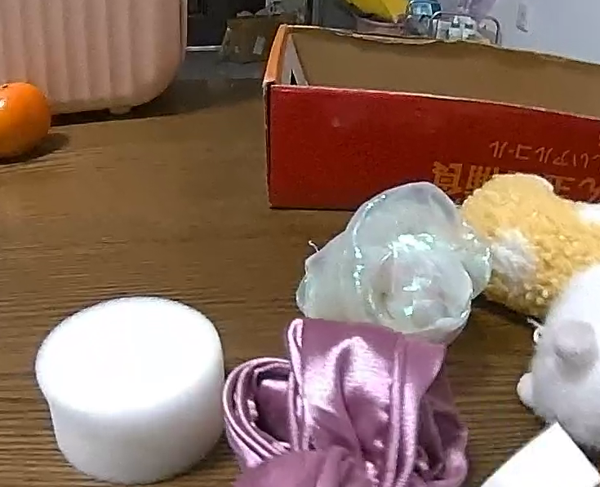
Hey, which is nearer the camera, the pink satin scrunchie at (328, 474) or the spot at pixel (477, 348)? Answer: the pink satin scrunchie at (328, 474)
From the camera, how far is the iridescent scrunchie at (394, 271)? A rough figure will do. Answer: around 20 centimeters
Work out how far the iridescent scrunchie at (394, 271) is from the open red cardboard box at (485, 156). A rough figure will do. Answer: around 15 centimeters
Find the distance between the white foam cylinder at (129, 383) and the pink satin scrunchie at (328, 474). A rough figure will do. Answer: around 9 centimeters
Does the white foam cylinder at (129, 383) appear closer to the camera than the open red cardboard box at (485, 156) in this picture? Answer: yes
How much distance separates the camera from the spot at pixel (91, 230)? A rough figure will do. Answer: around 32 centimeters
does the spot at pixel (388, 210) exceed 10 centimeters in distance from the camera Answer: yes
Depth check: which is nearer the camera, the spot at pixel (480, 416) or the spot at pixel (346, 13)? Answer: the spot at pixel (480, 416)
